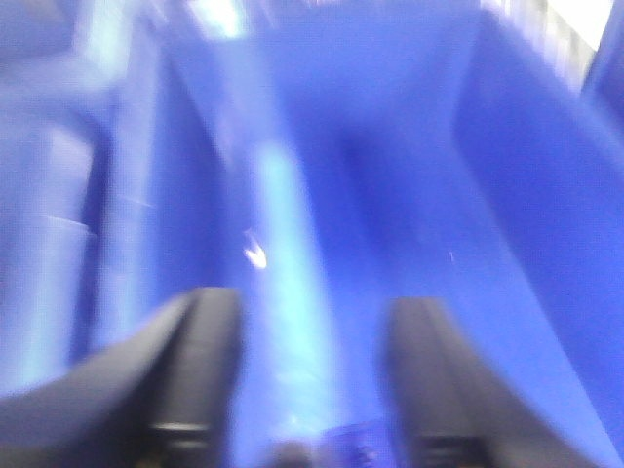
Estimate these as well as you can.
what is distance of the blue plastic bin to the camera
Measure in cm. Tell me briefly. Seen from the camera, the blue plastic bin lies at a depth of 57.5 centimeters.
